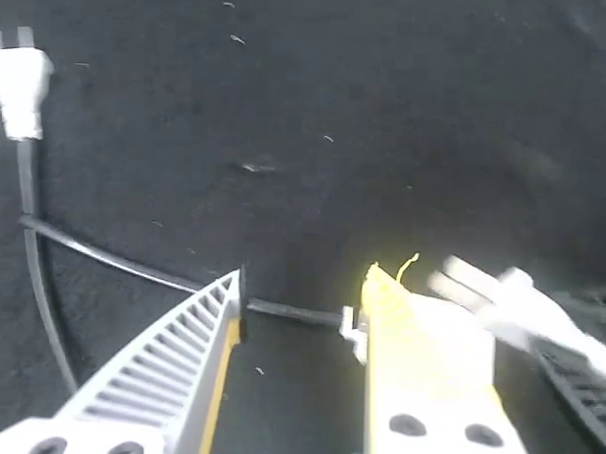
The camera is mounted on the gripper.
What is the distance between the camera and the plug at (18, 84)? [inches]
7.5 in.

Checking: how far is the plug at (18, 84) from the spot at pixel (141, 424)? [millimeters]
176 mm.

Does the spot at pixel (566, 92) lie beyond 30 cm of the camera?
No.

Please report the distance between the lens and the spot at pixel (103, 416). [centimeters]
7.6 cm.

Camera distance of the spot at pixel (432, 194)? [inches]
8.3 in.

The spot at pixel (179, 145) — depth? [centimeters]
20.1 cm.

